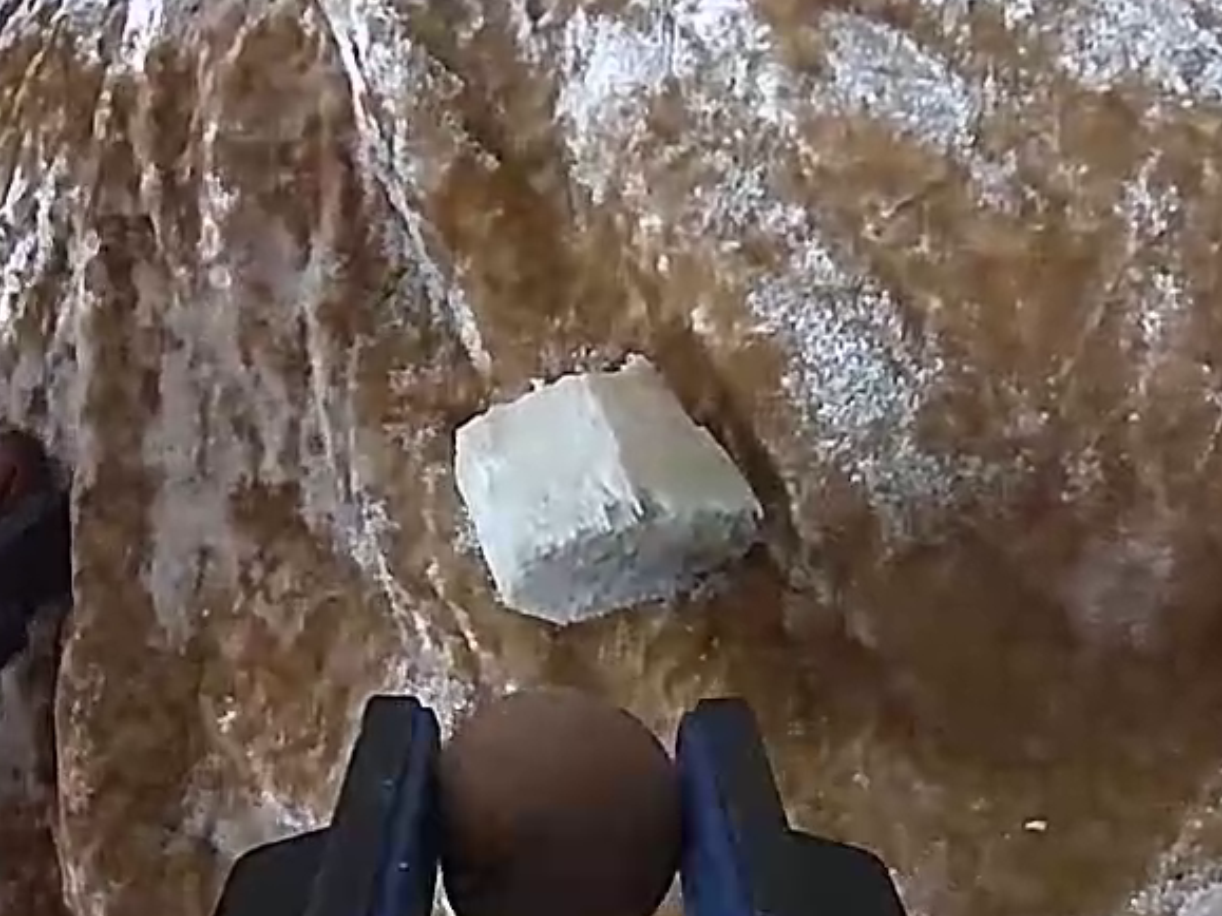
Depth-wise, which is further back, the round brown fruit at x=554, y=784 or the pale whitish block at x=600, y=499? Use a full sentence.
Comparing the pale whitish block at x=600, y=499 and the round brown fruit at x=554, y=784, the more distant object is the pale whitish block.

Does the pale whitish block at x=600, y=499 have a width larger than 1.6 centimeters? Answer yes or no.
yes

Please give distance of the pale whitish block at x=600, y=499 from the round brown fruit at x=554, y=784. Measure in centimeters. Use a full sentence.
The round brown fruit at x=554, y=784 lies at a distance from the pale whitish block at x=600, y=499 of about 3.5 centimeters.

